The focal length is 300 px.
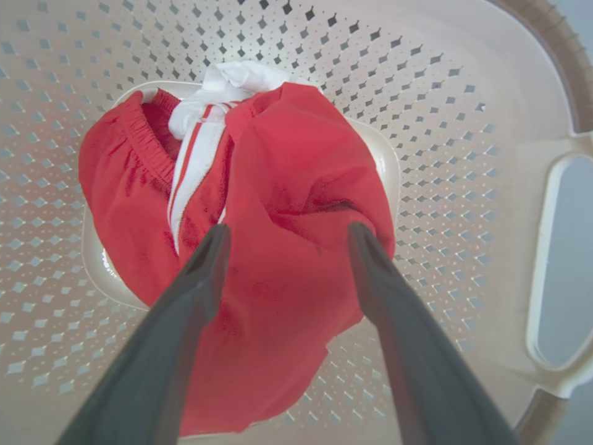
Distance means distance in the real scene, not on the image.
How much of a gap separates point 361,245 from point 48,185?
201 mm

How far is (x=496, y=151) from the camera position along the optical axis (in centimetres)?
16.9

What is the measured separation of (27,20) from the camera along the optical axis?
5.52 inches

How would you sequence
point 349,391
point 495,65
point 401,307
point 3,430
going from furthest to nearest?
1. point 349,391
2. point 495,65
3. point 3,430
4. point 401,307

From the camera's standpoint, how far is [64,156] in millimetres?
196

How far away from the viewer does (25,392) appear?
13.4 centimetres

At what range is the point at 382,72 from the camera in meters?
0.19

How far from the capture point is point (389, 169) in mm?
260

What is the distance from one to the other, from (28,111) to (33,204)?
0.05 meters

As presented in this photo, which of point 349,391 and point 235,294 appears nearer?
point 235,294

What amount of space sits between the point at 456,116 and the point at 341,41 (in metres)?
0.08

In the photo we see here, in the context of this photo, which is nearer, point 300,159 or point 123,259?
point 300,159

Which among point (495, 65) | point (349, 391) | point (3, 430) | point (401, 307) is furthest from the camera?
point (349, 391)

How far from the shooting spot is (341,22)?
0.16m

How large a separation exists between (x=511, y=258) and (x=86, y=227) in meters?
0.27

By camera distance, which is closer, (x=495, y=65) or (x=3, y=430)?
(x=3, y=430)

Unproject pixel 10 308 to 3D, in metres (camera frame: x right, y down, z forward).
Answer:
(-0.153, 0.046, 0.155)

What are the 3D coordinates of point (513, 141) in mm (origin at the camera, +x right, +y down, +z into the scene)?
(116, -44, 159)

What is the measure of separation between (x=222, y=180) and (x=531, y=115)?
0.549 feet

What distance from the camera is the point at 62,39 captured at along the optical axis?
0.16 meters

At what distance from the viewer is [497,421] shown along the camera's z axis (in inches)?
2.04

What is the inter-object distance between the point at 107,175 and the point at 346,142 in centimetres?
15.2

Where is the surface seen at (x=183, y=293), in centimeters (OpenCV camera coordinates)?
(-3.0, 1.9, 8.0)
